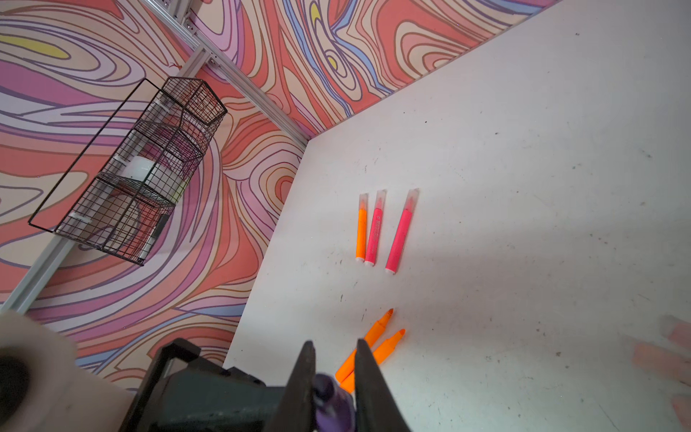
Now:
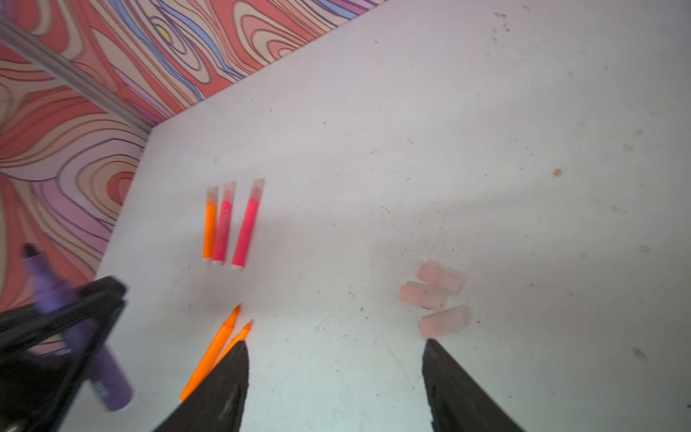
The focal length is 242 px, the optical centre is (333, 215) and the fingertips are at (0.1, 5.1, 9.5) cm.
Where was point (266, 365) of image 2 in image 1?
[422, 376]
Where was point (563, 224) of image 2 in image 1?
out of view
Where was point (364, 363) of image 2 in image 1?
[562, 421]
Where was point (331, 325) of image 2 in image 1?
[509, 360]
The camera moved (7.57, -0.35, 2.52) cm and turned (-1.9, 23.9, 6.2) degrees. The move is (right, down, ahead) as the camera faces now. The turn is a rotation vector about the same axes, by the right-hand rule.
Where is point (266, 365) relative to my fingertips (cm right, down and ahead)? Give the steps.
In image 1: (422, 376)
Lens distortion: small
With the camera's turn undone = (422, 376) rotated by (1.9, -23.9, -6.2) degrees = (332, 349)
Parallax in x = 332 − 266 = 66 px
Pixels from centre = 332 − 333 = -1 px
Depth = (focal length × move right − pixels from centre × move ahead) ÷ parallax = (242 × 7.57 − (-1) × 2.52) ÷ 66 = (1831.94 − (-2.52)) ÷ 66 = 1834.46 ÷ 66 = 27.8 cm
Right of the camera ≈ -7.7 cm
Down from the camera ≈ 16.1 cm
Offset = (right, down, depth) − fingertips = (-7.7, 16.1, 27.8) − (0.1, 5.1, 9.5) = (-7.8, 11.0, 18.3) cm
If I closed now, would that point be between the fingertips? no
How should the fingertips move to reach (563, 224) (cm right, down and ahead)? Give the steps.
In image 1: out of view, so can't triangulate
Depth by eye ≈ 21.1 cm
Right of the camera = (x − centre x) × depth ÷ focal length = (563 − 333) × 21.1 ÷ 242 = 20.1 cm
Down from the camera = (y − centre y) × depth ÷ focal length = (224 − 215) × 21.1 ÷ 242 = 0.8 cm
Offset = (right, down, depth) − fingertips = (20.1, 0.8, 21.1) − (0.1, 5.1, 9.5) = (20.0, -4.3, 11.6) cm
If I closed now, would that point be between the fingertips? no
